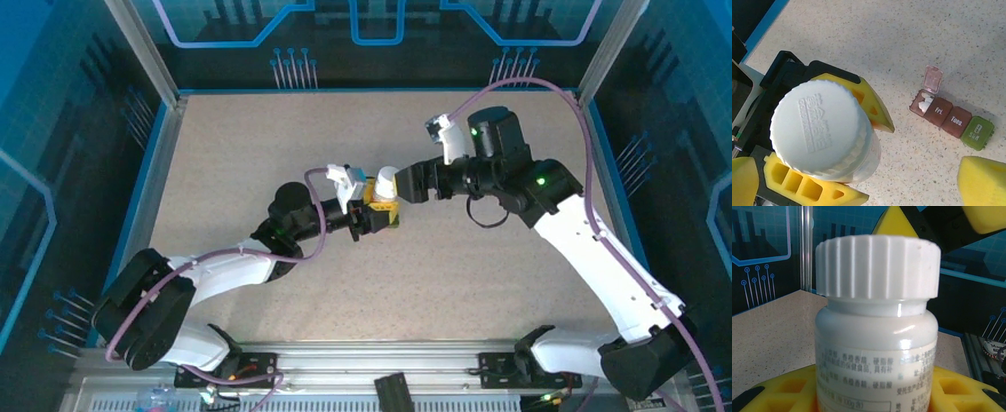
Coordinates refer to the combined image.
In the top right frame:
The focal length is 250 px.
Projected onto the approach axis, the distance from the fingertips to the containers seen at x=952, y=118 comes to 22 centimeters.
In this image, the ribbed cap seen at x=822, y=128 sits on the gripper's left.
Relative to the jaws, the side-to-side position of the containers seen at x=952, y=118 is 14 centimeters to the right.
